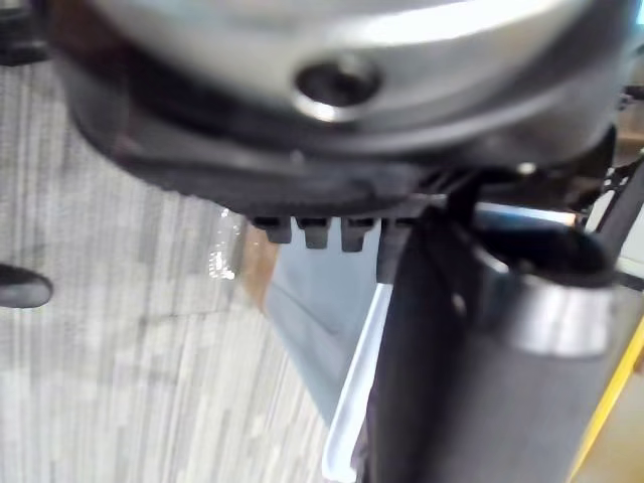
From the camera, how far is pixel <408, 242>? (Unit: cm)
Around 6.2 centimetres.
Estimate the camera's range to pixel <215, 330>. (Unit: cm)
Roughly 80.7 centimetres.
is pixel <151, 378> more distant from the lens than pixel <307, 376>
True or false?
true
